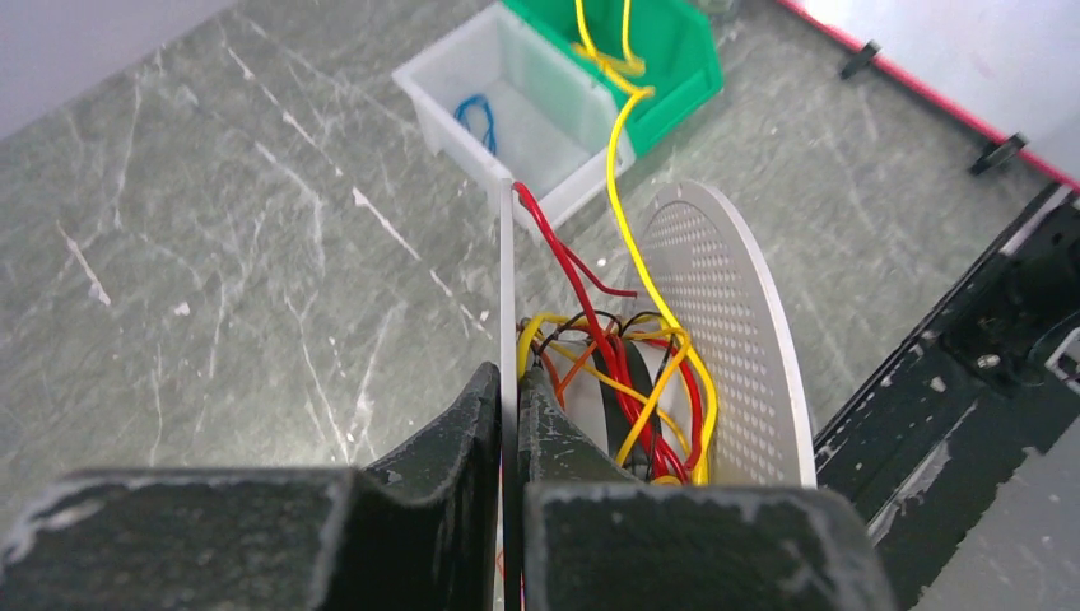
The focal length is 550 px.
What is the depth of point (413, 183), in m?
0.511
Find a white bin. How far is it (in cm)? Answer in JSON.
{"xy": [493, 60], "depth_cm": 52.3}
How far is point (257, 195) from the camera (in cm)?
50.7
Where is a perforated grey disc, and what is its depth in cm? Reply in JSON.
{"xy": [703, 255], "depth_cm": 17.1}
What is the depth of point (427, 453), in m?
0.086
